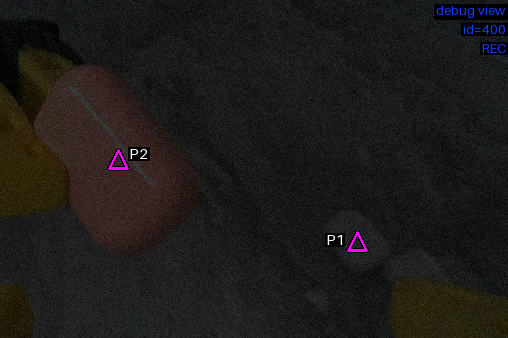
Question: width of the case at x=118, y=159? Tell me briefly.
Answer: Close to 36 mm.

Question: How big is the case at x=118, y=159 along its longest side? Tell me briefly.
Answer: About 57 mm, I think.

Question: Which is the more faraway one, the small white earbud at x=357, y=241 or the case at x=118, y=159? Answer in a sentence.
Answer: That would be the small white earbud.

